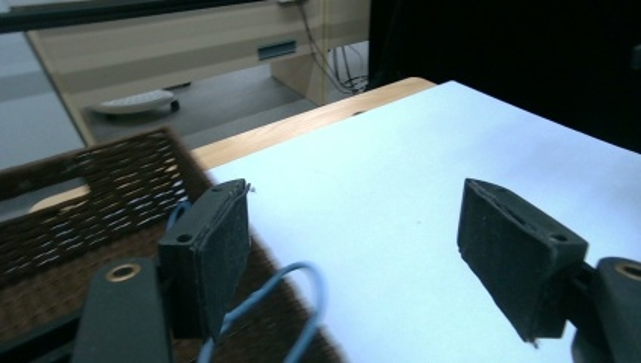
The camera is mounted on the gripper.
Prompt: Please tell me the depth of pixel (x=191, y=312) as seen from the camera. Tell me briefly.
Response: From the lens, pixel (x=191, y=312) is about 6.9 cm away.

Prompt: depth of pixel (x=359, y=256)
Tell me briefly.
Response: The z-distance from the camera to pixel (x=359, y=256) is 36.5 cm.

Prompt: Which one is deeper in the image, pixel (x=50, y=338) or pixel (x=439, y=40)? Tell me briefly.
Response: As for pixel (x=439, y=40) and pixel (x=50, y=338), the farther away is pixel (x=439, y=40).

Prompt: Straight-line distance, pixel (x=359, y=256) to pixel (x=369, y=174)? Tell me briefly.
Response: Between pixel (x=359, y=256) and pixel (x=369, y=174), the distance is 14.9 cm.

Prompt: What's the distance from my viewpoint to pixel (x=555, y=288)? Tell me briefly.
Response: From where the picture was taken, pixel (x=555, y=288) is about 6.6 cm away.

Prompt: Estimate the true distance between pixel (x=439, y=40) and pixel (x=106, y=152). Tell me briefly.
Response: Pixel (x=106, y=152) lies at a distance from pixel (x=439, y=40) of about 122.9 cm.

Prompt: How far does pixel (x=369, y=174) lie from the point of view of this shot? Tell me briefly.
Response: In this image, the depth of pixel (x=369, y=174) is roughly 47.8 cm.

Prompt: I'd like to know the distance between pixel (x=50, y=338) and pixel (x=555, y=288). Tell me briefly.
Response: The estimated distance from pixel (x=555, y=288) to pixel (x=50, y=338) is 9.9 cm.

